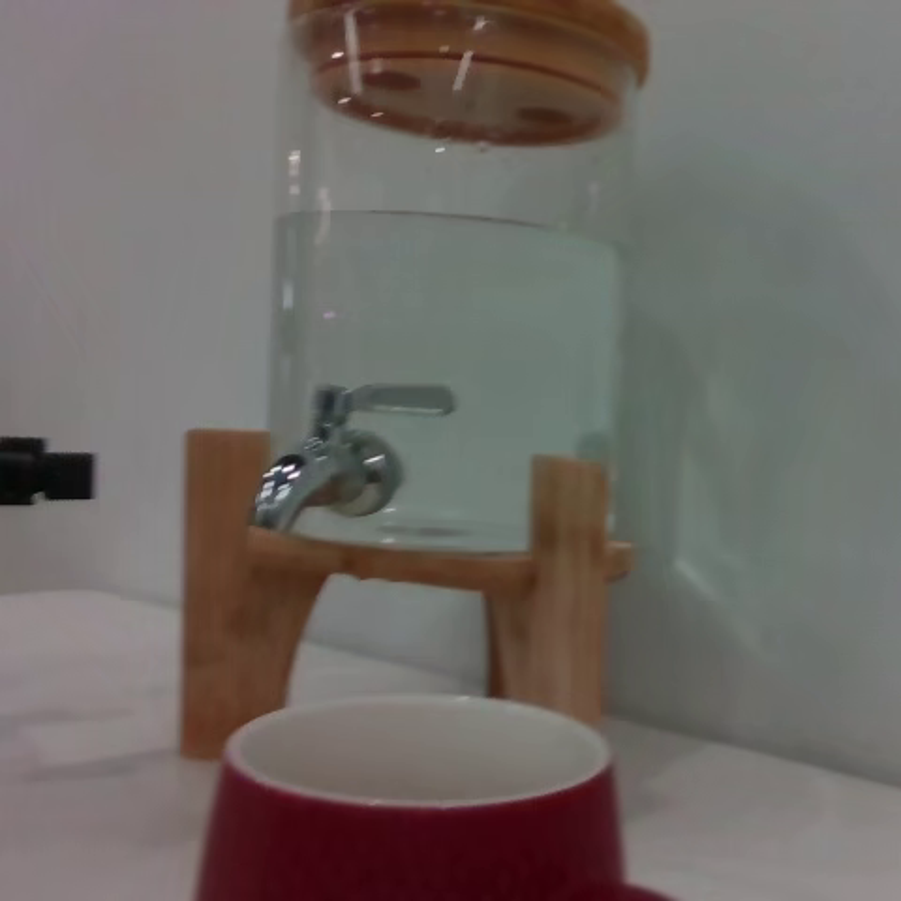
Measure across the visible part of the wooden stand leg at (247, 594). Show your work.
Actual span ≈ 5.6 cm
Opposite edges: (185, 593), (316, 596)
Span in the image = sqrt((316 - 185)^2 + (596 - 593)^2) = 131 px
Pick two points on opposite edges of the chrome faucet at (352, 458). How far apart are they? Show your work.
Actual span ≈ 4.0 cm
Opposite edges: (311, 430), (396, 489)
Span in the image = sqrt((396 - 311)^2 + (489 - 430)^2) = 103 px
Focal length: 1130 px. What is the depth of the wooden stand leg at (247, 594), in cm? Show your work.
Depth = focal length * actual span / span in the image = 1130 * 5.6 / 131 = 48.3 cm
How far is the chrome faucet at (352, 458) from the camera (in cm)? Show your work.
Depth = focal length * actual span / span in the image = 1130 * 4.0 / 103 = 43.9 cm
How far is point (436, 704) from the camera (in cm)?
28.1
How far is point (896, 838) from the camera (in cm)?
46.1
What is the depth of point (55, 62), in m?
0.89
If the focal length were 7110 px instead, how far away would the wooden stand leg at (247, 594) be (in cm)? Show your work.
Depth = focal length * actual span / span in the image = 7110 * 5.6 / 131 = 303.9 cm
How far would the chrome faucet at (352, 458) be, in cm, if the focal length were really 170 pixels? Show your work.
Depth = focal length * actual span / span in the image = 170 * 4.0 / 103 = 6.6 cm
